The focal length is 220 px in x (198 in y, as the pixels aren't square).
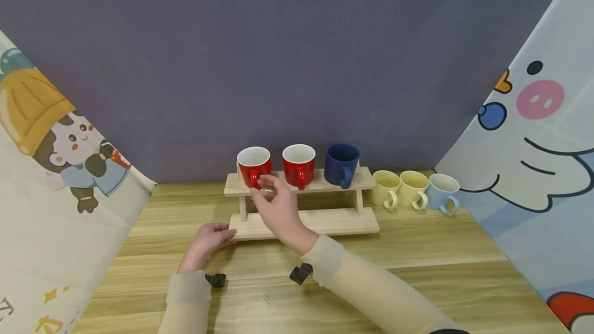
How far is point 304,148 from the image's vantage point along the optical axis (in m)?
0.53

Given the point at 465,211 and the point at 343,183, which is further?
the point at 465,211

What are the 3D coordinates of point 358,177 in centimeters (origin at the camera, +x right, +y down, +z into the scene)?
(17.2, 3.0, 58.3)

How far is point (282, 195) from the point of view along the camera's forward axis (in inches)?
15.93

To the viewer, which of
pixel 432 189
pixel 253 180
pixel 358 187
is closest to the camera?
pixel 253 180

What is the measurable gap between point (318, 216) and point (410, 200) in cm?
29.9

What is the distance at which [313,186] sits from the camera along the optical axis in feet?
1.82

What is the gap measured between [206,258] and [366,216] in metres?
0.41

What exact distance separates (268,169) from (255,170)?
4.7 cm

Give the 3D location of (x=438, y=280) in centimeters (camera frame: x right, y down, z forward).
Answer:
(32.9, 29.0, 49.7)

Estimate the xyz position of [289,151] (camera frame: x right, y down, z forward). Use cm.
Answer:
(-1.3, -4.3, 52.4)

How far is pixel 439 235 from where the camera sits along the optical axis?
592mm

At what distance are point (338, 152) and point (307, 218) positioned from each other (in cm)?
21.7

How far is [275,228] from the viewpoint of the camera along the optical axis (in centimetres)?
38.8

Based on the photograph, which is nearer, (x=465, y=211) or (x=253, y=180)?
(x=253, y=180)

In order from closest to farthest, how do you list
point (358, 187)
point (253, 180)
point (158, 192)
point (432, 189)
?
point (253, 180) < point (358, 187) < point (432, 189) < point (158, 192)

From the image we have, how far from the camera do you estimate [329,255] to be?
0.36m

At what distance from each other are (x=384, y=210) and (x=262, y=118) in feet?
1.56

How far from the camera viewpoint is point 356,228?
1.823ft

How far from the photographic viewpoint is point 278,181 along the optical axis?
1.420ft

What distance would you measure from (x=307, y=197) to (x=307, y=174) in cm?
17.6

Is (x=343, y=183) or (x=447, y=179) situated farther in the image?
(x=447, y=179)

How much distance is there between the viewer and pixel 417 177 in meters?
0.64
